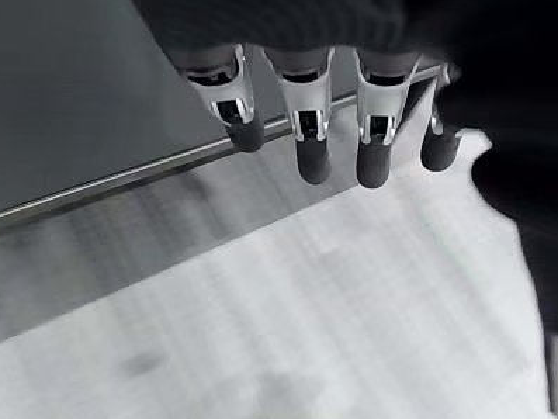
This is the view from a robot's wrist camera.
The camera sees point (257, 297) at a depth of 0.68 meters.
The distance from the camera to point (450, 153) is 0.16 meters.
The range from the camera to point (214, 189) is 0.76 meters.
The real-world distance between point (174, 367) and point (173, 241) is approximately 0.19 meters.
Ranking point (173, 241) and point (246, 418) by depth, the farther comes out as point (173, 241).
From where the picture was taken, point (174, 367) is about 0.62 meters away.
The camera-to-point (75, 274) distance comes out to 0.67 meters.
